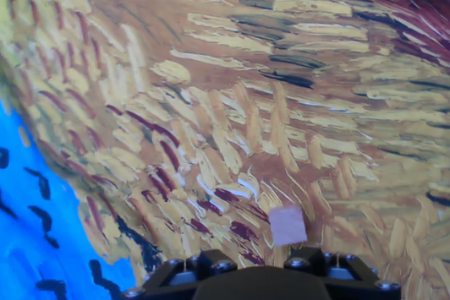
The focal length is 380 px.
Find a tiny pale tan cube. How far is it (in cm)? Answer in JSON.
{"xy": [287, 225], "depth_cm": 34.2}
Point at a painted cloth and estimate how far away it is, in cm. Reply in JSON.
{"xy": [349, 126], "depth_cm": 36.6}
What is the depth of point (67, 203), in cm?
37.4
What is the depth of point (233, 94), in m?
0.368
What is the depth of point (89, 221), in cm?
37.4
